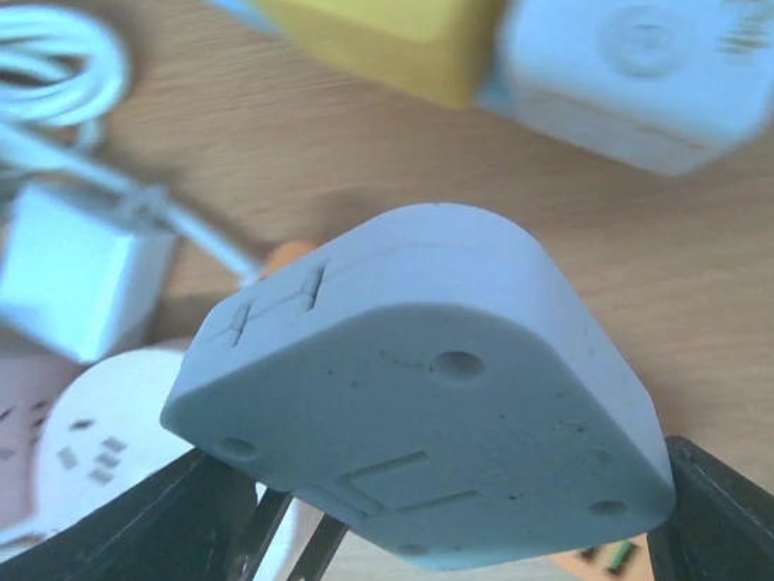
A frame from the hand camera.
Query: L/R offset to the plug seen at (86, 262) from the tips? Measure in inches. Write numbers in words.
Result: left: five inches
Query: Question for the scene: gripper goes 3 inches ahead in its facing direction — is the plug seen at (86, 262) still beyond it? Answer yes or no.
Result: yes
